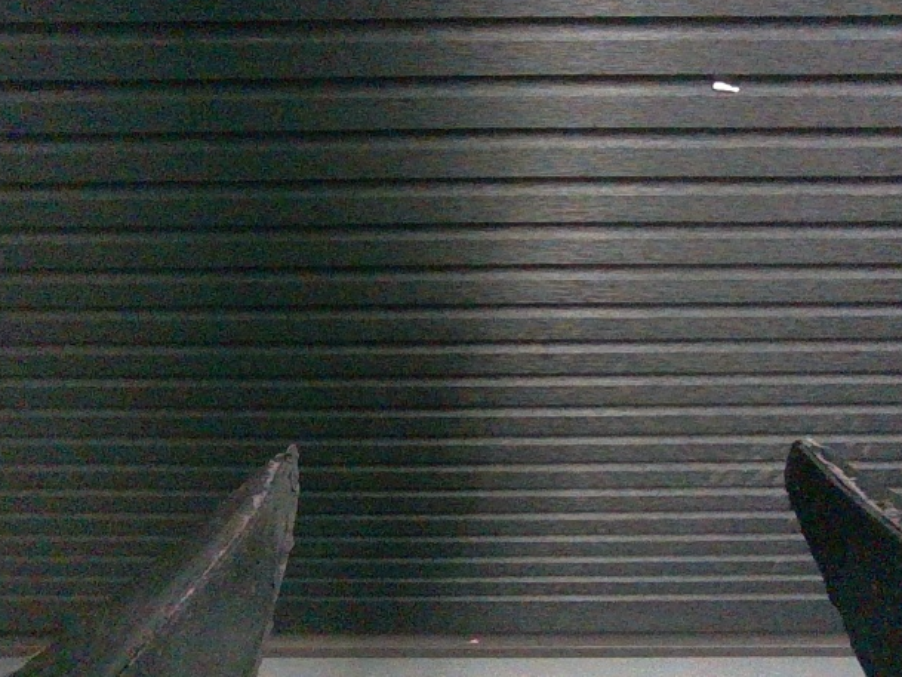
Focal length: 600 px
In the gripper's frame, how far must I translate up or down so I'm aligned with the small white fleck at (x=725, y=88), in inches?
Go 1.3 in up.
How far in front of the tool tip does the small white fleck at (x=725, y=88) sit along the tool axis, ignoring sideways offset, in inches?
8.4 in or so.
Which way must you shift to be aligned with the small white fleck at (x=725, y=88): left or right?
Right, judging by the image.
